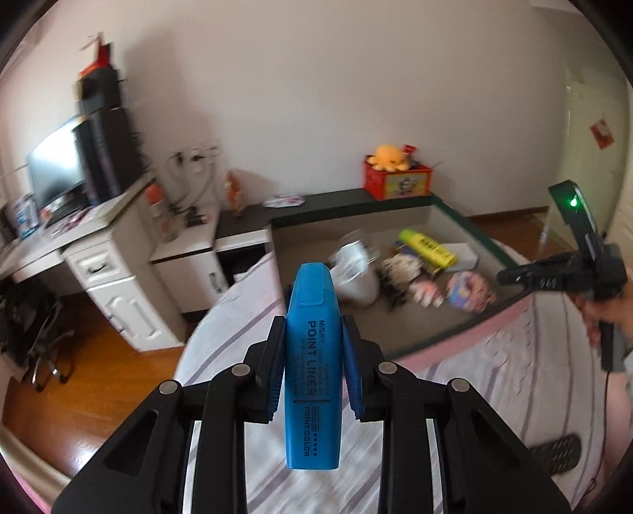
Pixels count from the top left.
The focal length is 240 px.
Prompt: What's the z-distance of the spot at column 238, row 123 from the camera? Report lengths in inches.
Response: 39.1 in

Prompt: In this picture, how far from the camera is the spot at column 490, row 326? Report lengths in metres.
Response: 0.195 m

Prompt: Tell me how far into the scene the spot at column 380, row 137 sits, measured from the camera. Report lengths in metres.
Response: 1.186 m

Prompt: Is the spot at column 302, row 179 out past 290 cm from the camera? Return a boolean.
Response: False

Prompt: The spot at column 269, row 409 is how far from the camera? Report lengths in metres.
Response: 0.068 m

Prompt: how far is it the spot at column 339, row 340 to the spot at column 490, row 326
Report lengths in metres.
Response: 0.197 m

